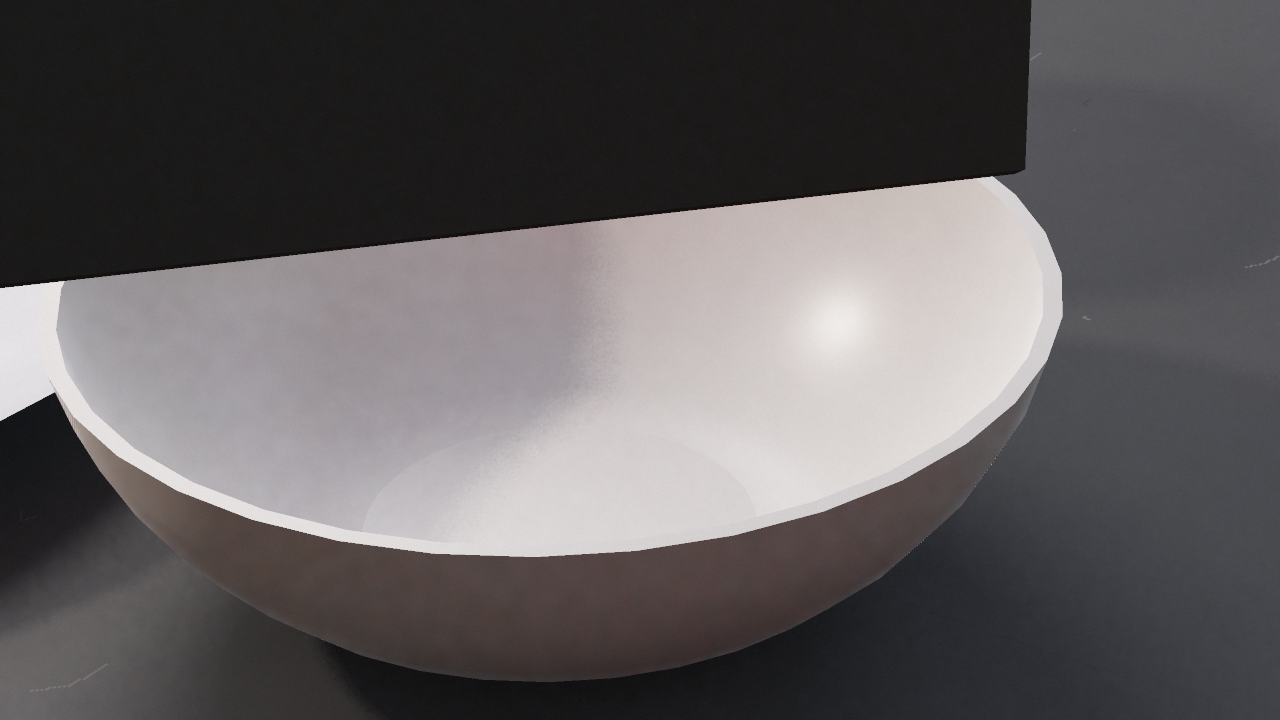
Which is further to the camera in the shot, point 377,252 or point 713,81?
point 377,252

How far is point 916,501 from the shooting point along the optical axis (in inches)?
20.26

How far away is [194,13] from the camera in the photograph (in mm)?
399

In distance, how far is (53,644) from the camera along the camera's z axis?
1.848 ft

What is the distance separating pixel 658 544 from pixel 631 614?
15 mm

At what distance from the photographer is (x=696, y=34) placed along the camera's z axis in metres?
0.413

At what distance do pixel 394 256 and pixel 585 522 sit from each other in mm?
69

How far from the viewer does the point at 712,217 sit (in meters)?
0.626

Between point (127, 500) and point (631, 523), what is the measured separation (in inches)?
3.60

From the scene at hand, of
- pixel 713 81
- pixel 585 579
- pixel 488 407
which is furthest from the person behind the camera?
pixel 488 407

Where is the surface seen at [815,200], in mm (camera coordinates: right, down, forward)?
(31, -28, 617)

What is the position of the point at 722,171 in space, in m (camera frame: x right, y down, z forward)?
(0.010, -0.022, 0.422)

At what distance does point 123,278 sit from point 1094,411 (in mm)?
170

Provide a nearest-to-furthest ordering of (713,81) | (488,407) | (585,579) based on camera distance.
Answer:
(713,81), (585,579), (488,407)

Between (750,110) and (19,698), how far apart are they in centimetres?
18.9

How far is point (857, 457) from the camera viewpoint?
58.9 cm

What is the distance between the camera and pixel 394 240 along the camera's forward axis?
41.8 centimetres

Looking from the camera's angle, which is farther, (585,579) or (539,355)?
(539,355)

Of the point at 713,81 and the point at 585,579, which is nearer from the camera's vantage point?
the point at 713,81

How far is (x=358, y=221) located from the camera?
0.416 meters

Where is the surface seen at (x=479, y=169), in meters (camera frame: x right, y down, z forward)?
(-0.019, -0.022, 0.416)

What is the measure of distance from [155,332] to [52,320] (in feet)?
0.123

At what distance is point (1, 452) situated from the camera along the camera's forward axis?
0.615 m
